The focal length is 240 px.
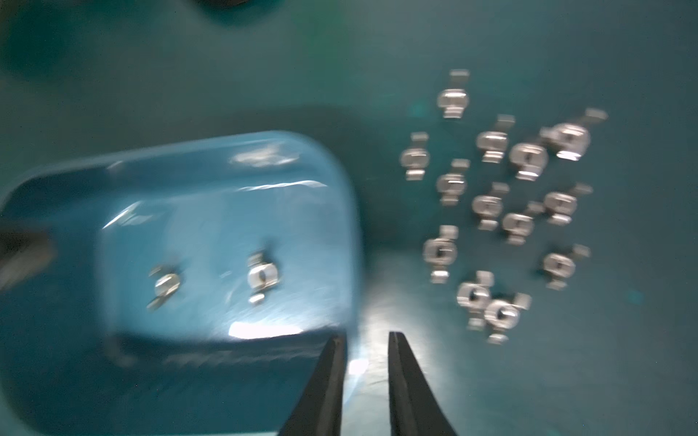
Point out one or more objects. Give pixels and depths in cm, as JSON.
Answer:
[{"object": "mat", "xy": [377, 264], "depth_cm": 20.2}, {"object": "storage box", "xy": [345, 226], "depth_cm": 20.5}]

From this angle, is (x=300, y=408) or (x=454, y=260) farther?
(x=454, y=260)

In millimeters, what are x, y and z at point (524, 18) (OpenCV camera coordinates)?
(151, -158, 208)

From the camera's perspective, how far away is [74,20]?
24.5cm

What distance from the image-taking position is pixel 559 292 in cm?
19.1

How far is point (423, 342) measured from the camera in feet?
0.645

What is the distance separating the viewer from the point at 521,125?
200mm

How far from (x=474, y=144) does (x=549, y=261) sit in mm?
104

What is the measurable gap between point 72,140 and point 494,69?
0.394 meters

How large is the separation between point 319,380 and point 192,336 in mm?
196

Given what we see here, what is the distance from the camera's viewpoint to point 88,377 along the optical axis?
0.195 m

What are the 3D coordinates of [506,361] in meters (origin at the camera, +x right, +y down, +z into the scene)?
(0.124, 0.106, 0.191)

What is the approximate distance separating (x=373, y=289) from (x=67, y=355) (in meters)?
0.251

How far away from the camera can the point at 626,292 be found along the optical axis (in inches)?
7.39

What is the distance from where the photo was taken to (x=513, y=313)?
0.630 feet

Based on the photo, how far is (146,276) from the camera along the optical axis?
8.62 inches

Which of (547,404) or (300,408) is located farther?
(547,404)
